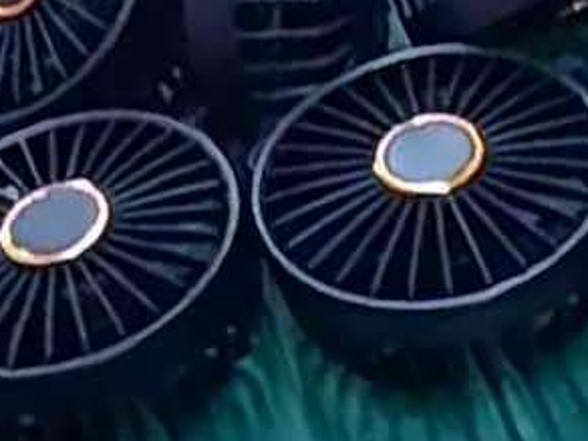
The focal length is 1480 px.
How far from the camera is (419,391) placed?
351 mm

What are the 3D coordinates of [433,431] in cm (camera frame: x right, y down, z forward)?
(3.3, 5.0, 34.6)

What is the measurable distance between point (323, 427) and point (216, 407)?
2.8 centimetres

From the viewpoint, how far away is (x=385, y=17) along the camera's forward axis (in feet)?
1.289

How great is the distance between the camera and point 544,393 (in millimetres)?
349

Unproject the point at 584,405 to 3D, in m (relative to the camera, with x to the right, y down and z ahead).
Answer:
(0.069, 0.044, 0.346)

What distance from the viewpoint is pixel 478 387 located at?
0.349 meters

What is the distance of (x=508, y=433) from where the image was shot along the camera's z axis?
13.52 inches

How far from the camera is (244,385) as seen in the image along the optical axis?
37.1cm

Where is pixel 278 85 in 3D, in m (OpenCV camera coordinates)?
(-0.004, -0.035, 0.386)

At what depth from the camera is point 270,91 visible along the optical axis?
0.386 meters

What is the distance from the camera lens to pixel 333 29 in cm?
38.4

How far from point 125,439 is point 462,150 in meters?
0.108

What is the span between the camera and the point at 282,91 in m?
0.385
